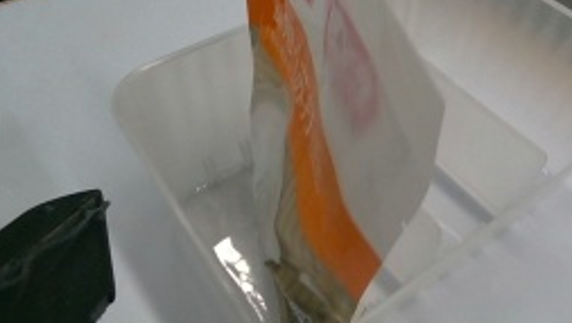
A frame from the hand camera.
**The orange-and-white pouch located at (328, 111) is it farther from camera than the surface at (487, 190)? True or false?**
False.

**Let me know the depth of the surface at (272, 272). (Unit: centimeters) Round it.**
25 cm.

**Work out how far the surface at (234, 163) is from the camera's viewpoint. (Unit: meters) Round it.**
0.30 m.

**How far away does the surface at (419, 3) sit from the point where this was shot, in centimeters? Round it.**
31 cm.

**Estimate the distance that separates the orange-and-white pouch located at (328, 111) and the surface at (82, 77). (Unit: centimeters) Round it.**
28 cm.

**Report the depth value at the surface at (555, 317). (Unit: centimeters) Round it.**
25 cm.

